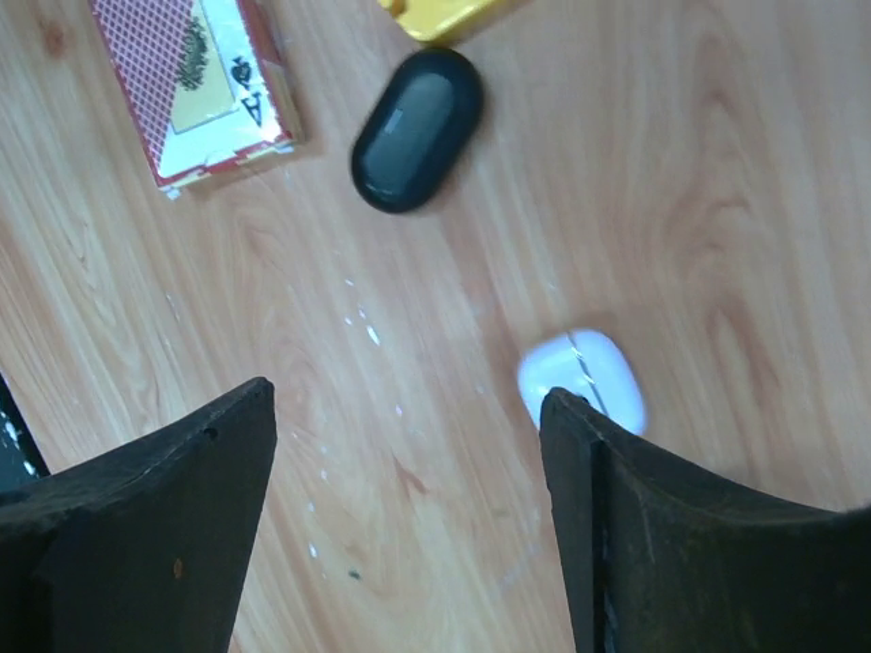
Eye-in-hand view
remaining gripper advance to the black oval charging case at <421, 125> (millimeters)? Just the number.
117
